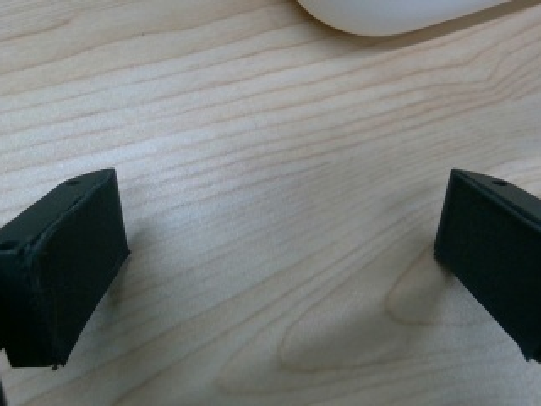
**Question:** Depth estimate for point (528, 156), please. (in millimeters)
**Answer:** 119 millimetres

**Question:** Find the distance between point (347, 114) and the camera. (in millimeters)
**Answer:** 122 millimetres

**Question:** Tell me: point (523, 154) or point (305, 305), which is nearer the camera?
**Answer:** point (305, 305)

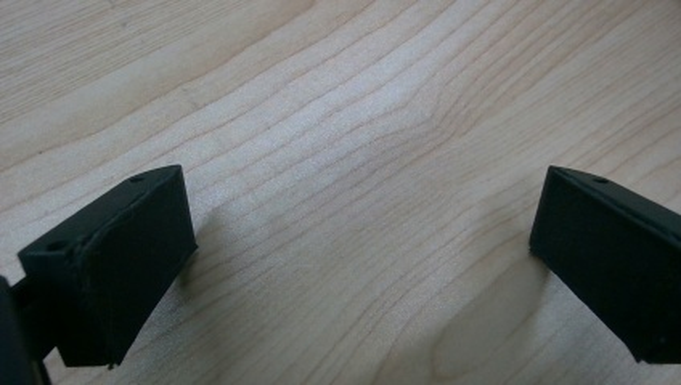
**Question:** Depth estimate for point (649, 177), please. (in millimeters)
**Answer:** 110 millimetres

**Question:** Find the distance between point (644, 45) and the camera. (in millimeters)
**Answer:** 129 millimetres

